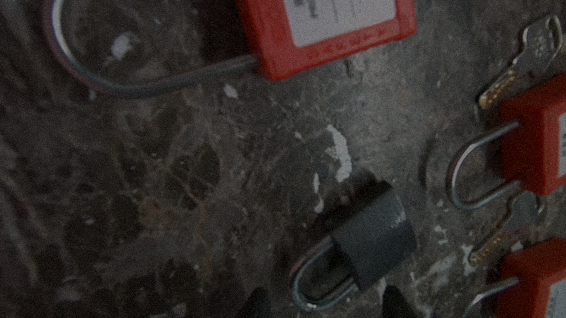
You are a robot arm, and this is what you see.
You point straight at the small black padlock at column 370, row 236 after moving 2 centimetres to the right and 1 centimetre up.
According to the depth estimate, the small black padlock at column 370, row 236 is 10 centimetres from the camera.
